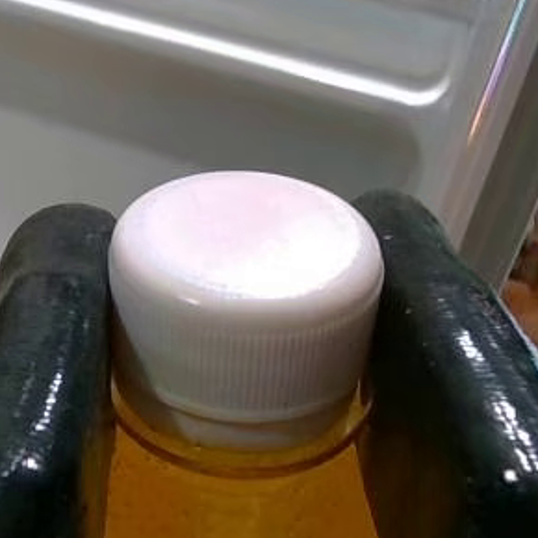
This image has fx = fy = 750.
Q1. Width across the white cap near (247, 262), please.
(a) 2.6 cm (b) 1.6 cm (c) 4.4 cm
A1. a

